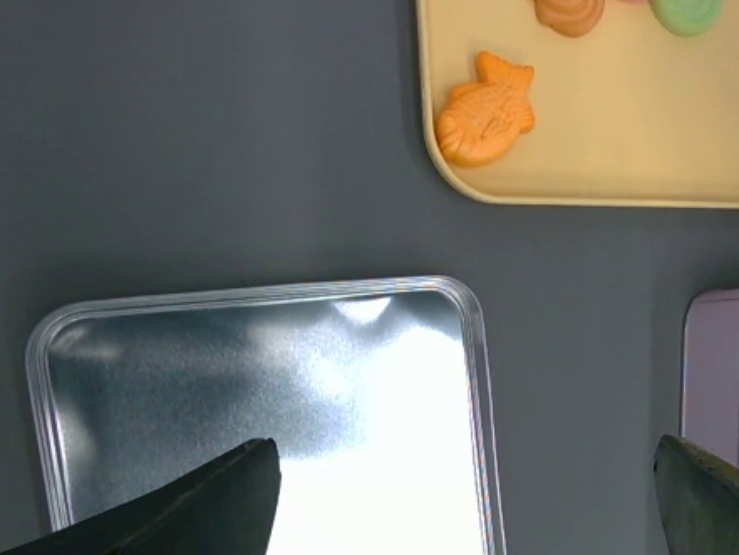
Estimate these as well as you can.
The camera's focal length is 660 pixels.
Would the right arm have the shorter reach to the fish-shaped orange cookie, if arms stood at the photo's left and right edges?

Yes.

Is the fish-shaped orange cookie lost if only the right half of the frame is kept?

No.

